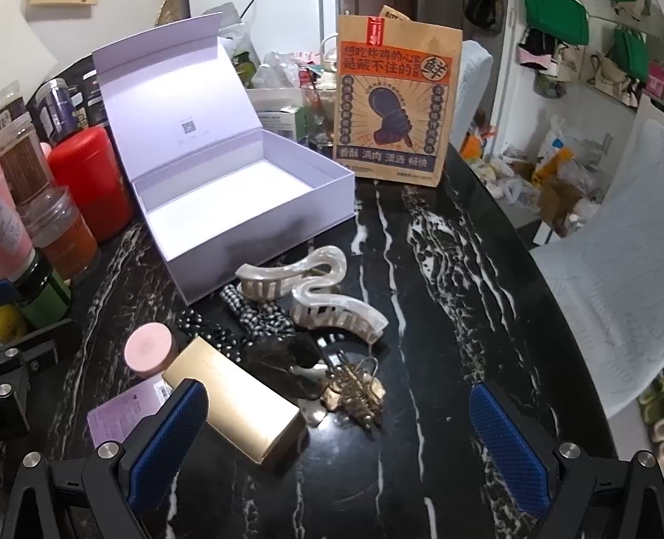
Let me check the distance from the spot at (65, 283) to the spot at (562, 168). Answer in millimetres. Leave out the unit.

2188

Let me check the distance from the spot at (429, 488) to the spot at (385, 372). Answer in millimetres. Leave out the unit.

99

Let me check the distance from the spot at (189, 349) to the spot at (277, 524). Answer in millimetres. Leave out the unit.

140

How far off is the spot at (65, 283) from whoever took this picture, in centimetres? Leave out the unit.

30.9

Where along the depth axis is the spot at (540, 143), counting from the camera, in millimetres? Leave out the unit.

1724

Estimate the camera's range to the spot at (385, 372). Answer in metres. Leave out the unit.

0.241

